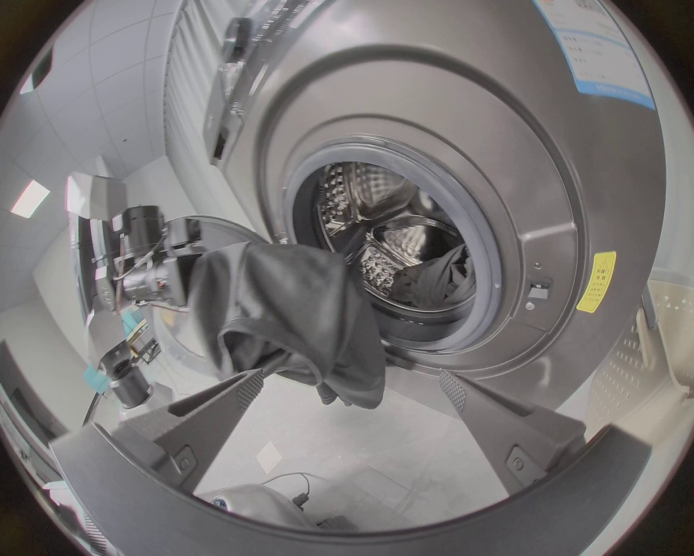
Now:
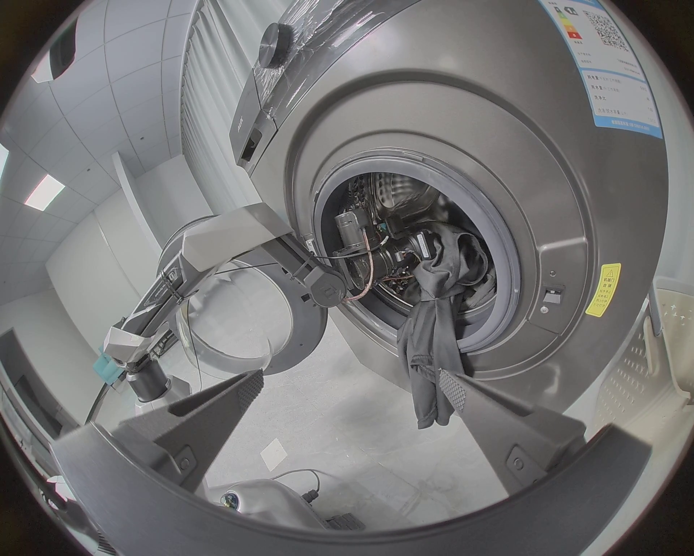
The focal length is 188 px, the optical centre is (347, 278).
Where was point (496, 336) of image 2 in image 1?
[479, 335]
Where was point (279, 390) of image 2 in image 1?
[268, 393]
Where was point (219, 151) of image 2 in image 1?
[201, 151]
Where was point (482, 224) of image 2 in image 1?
[456, 213]
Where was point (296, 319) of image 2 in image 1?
hidden
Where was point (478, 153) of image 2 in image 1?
[447, 133]
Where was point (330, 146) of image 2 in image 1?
[295, 138]
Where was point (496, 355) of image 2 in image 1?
[480, 354]
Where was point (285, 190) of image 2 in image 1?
[256, 188]
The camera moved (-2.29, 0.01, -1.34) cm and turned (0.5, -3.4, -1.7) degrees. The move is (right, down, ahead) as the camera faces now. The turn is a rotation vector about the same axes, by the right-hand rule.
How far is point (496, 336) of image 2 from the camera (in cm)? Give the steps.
In image 1: (479, 335)
Lens distortion: too large to triangulate
Depth: about 18.5 cm
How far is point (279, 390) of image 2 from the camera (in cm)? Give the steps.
In image 1: (268, 393)
Lens distortion: too large to triangulate
Depth: about 73.0 cm
